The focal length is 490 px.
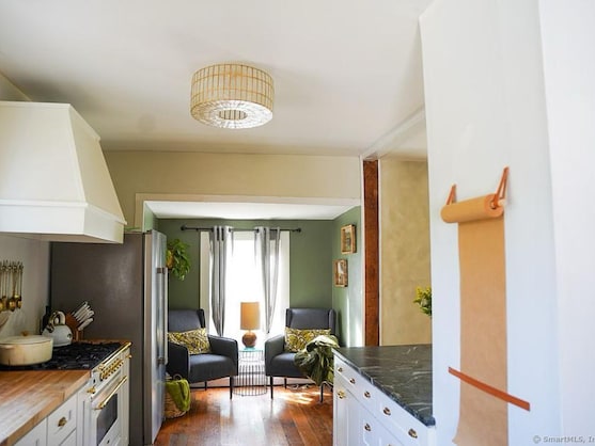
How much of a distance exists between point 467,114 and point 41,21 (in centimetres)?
190

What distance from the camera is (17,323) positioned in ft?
10.2

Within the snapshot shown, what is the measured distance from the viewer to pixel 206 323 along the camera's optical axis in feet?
20.5

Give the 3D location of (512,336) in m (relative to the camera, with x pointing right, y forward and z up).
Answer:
(0.59, 1.35, -0.31)

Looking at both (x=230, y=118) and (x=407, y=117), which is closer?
(x=230, y=118)

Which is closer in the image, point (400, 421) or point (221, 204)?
point (400, 421)

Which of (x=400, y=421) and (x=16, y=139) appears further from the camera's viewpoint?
(x=16, y=139)

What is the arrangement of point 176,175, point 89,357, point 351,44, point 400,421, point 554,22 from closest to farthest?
1. point 554,22
2. point 400,421
3. point 351,44
4. point 89,357
5. point 176,175

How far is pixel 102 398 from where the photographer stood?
286cm

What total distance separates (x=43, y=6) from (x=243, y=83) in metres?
0.97

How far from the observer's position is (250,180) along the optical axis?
463 cm

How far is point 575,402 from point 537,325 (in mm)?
191

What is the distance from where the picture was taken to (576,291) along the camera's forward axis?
1.17 meters

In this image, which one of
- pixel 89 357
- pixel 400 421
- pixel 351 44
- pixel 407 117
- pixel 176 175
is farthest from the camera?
pixel 176 175

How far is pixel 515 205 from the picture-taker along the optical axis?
1.35 m

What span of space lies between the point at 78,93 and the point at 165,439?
2.83 m

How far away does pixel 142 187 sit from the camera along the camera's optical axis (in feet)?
14.7

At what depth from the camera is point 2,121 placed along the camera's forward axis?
2.66 metres

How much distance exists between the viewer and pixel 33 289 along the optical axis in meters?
3.39

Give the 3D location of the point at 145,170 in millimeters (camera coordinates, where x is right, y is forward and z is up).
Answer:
(-1416, 4512, 493)

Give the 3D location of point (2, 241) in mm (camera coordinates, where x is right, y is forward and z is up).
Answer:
(-1732, 2827, -110)

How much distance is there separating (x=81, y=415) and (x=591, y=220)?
2.46 metres

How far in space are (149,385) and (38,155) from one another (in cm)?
203
